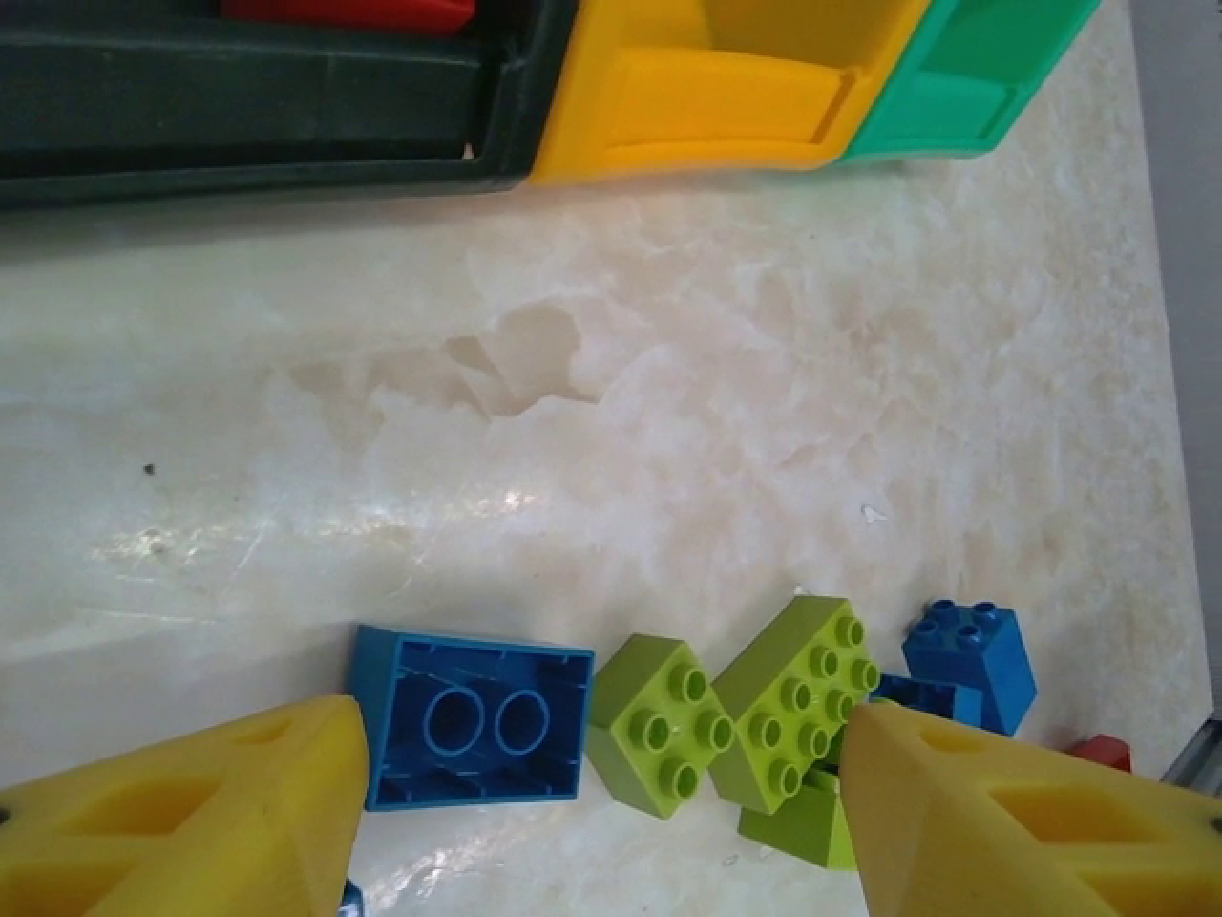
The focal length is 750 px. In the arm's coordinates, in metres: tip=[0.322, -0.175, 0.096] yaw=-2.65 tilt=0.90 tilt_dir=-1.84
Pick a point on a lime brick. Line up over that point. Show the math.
Lime brick: at (659, 725)
Spot straight below the gripper: (389, 683)
Error right in the picture ≈ 0.069 m
Error up in the picture ≈ -0.015 m
Picture right, in the arm's axes = (cos(yaw), sin(yaw)) = (cos(-2.65), sin(-2.65)) = (-0.882, -0.472)
Picture up, in the arm's axes = (-sin(yaw), cos(yaw)) = (0.472, -0.882)
Move = error right × picture right + error up × picture up = 0.069 × (-0.882, -0.472) + (-0.015) × (0.472, -0.882) = (-0.068, -0.019) m
Target = tip + move = (0.322, -0.175) + (-0.068, -0.019) = (0.254, -0.194) m
Distance to move = √((-0.068)² + (-0.019)²) = 0.071 m
Lined up before the move (within 0.02 m)? 0.071 ≥ 0.02, so no
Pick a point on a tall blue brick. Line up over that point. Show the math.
Tall blue brick: at (951, 702)
Spot straight below the gripper: (389, 683)
Error right in the picture ≈ 0.198 m
Error up in the picture ≈ -0.022 m
Picture right, in the arm's axes = (cos(yaw), sin(yaw)) = (cos(-2.65), sin(-2.65)) = (-0.882, -0.472)
Picture up, in the arm's axes = (-sin(yaw), cos(yaw)) = (0.472, -0.882)
Move = error right × picture right + error up × picture up = 0.198 × (-0.882, -0.472) + (-0.022) × (0.472, -0.882) = (-0.185, -0.074) m
Target = tip + move = (0.322, -0.175) + (-0.185, -0.074) = (0.137, -0.249) m
Distance to move = √((-0.185)² + (-0.074)²) = 0.199 m
Lined up before the move (within 0.02 m)? 0.199 ≥ 0.02, so no
